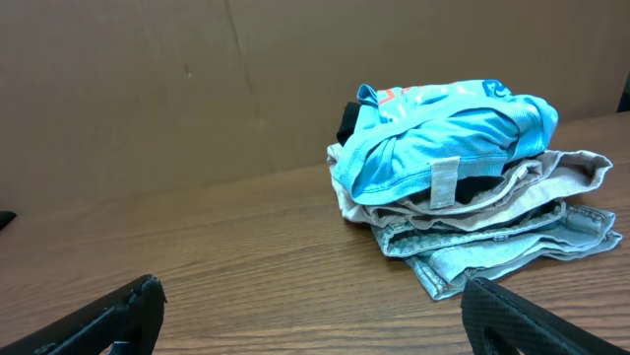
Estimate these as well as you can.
1. Estimate the straight-line distance from the gripper tips to the blue fabric located at (465, 119). (Unit: centimetres) A rough figure will do.
27 cm
